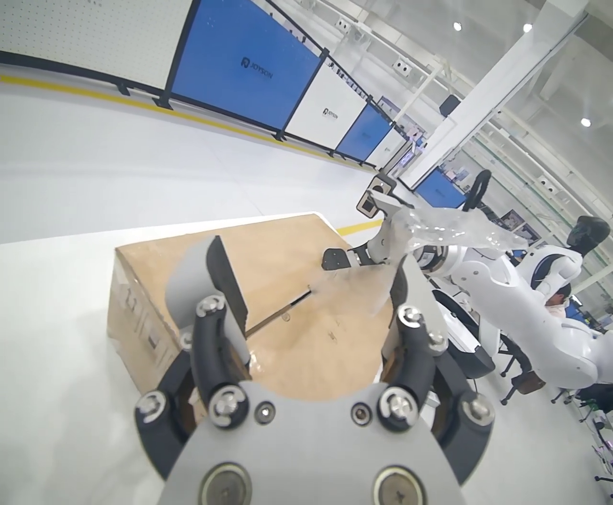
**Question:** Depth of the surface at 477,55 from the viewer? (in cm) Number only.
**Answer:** 428

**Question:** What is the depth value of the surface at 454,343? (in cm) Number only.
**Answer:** 165

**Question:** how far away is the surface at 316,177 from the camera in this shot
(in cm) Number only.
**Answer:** 303

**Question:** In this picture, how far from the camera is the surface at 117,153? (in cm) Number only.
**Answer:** 128

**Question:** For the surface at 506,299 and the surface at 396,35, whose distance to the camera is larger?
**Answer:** surface at 396,35

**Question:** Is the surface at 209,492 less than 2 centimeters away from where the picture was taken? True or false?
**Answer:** False.

